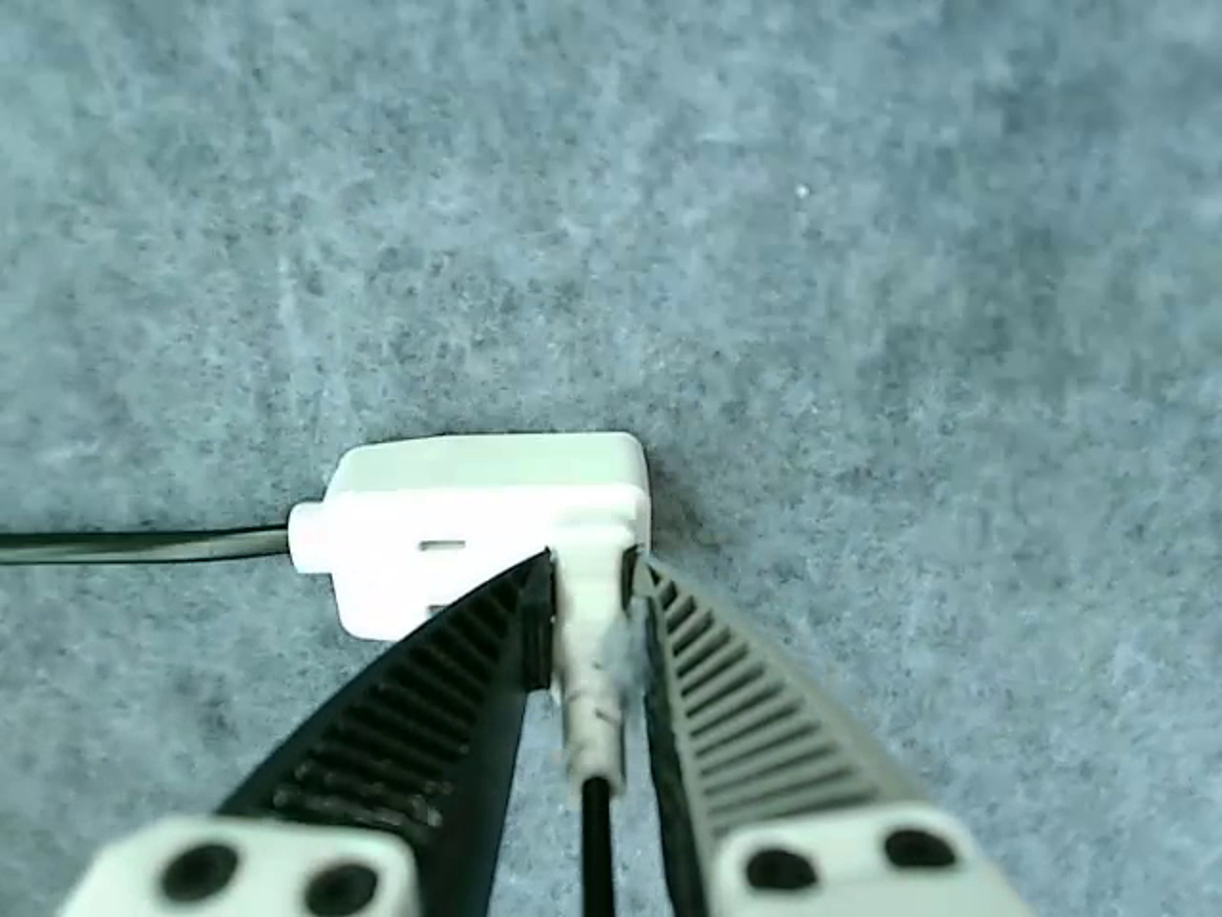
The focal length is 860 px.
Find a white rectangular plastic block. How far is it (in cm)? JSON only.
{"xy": [417, 520], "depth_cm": 13.0}
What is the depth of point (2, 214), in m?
0.122
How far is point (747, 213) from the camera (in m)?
0.125
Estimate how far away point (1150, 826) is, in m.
0.188
